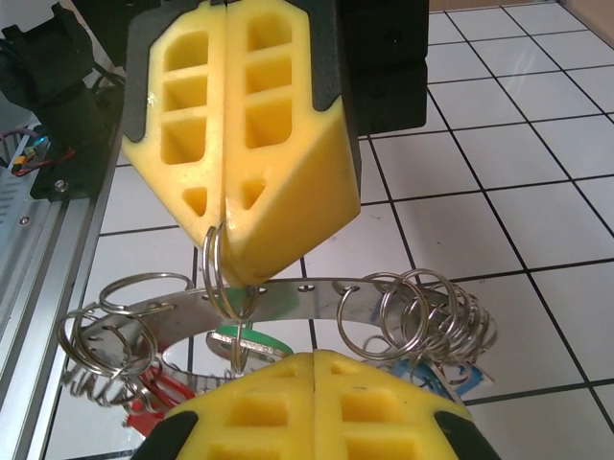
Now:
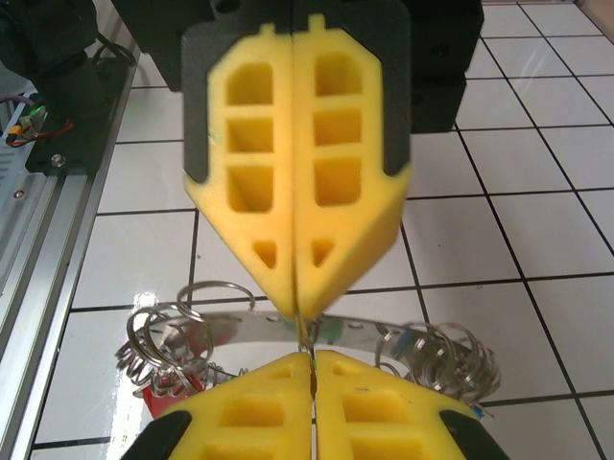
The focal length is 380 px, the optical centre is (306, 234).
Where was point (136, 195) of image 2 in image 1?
[137, 213]
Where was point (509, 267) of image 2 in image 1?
[511, 260]
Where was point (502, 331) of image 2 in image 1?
[507, 323]
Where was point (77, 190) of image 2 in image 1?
[80, 213]
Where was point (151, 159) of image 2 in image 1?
hidden
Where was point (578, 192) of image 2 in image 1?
[575, 181]
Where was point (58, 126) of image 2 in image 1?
[60, 153]
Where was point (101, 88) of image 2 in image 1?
[100, 115]
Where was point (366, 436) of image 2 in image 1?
on the gripper
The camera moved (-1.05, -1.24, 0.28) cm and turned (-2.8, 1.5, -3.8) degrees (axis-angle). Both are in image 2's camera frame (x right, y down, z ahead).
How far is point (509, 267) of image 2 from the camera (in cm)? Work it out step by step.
Same point in image 1: (511, 260)
Lens distortion: small
Corrected for the turn = (511, 260) rotated by (2.8, -1.5, 3.8) degrees = (496, 254)
Shift in x = 496 - 509 = -13 px
Pixels from centre = 496 - 306 = 190 px
Depth = (focal length * move right - pixels from centre * move ahead) / shift = (380 * (-1.05) - 190 * 0.28) / (-13) = (-399 - 53.2) / (-13) = -452.2 / (-13) = 34.8 cm
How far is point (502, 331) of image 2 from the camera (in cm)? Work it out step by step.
Same point in image 1: (507, 323)
Lens distortion: small
Corrected for the turn = (507, 323) rotated by (2.8, -1.5, 3.8) degrees = (487, 315)
Shift in y = 315 - 331 = -16 px
Pixels from centre = 315 - 234 = 81 px
Depth = (focal length * move down - pixels from centre * move ahead) / shift = (380 * (-1.24) - 81 * 0.28) / (-16) = (-471.2 - 22.68) / (-16) = -493.88 / (-16) = 30.9 cm
